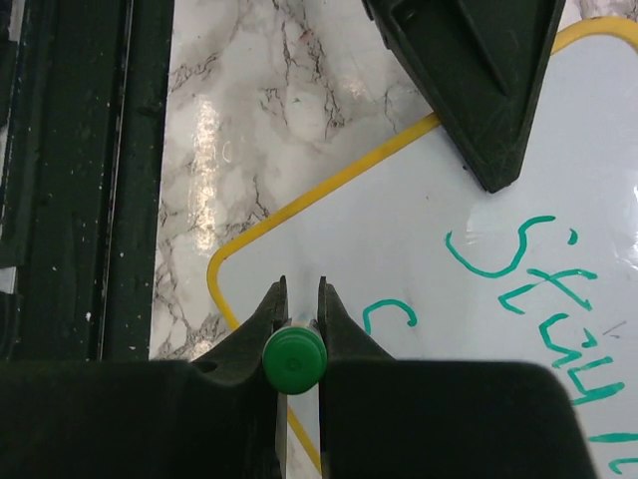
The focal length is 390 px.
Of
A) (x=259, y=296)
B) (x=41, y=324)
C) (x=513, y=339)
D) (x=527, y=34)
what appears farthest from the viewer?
(x=41, y=324)

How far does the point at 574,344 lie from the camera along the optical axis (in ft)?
0.55

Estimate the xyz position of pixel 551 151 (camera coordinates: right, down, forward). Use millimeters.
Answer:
(92, -36, 154)

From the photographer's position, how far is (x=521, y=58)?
13.6 centimetres

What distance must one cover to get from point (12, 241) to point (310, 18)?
24.3cm

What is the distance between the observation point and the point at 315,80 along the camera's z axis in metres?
0.27

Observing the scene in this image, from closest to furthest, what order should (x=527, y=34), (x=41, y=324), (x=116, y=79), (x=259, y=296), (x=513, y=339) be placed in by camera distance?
(x=527, y=34), (x=513, y=339), (x=259, y=296), (x=41, y=324), (x=116, y=79)

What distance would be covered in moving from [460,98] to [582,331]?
0.11m

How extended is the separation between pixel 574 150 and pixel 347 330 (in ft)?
0.40

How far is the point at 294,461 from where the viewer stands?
23.0cm

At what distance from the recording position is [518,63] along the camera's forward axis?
137 mm

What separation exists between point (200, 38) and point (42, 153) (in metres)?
0.13

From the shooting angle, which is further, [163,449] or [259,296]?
[259,296]

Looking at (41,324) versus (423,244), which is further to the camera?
(41,324)

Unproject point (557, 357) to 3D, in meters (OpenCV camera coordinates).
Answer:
(0.104, 0.051, 0.171)

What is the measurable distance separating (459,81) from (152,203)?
199 mm

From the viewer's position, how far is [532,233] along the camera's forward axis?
0.16 m

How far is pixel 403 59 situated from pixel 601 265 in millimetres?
116

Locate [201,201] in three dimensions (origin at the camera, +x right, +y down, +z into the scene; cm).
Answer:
(-7.6, -2.6, 24.9)

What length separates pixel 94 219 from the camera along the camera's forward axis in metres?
0.24

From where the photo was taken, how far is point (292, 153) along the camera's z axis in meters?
0.26

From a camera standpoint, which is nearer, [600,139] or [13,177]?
[600,139]

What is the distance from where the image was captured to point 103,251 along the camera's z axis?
0.25m
